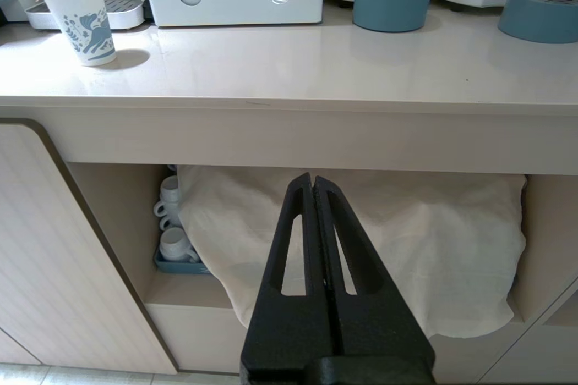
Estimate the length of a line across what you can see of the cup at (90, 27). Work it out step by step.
Physical size ~ 6.0 cm
Opposite edges: (63, 34), (109, 24)
Size in pixels = sqrt((109 - 63)**2 + (34 - 24)**2) = 47 px
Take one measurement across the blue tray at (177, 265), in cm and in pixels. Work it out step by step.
Physical size ~ 11.5 cm
Opposite edges: (154, 257), (200, 273)
Size in pixels = sqrt((200 - 154)**2 + (273 - 257)**2) = 49 px
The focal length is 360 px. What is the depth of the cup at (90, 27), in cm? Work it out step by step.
Distance from the camera = focal length * physical size / size in pixels = 360 * 6.0 / 47 = 46.0 cm
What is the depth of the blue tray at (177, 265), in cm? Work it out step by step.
Distance from the camera = focal length * physical size / size in pixels = 360 * 11.5 / 49 = 84.5 cm
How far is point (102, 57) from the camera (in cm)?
50.8
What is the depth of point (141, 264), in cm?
78.0
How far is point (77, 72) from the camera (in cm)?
49.9
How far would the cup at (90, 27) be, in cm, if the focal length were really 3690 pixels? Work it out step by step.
Distance from the camera = focal length * physical size / size in pixels = 3690 * 6.0 / 47 = 471.1 cm
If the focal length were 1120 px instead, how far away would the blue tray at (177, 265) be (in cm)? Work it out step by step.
Distance from the camera = focal length * physical size / size in pixels = 1120 * 11.5 / 49 = 262.9 cm
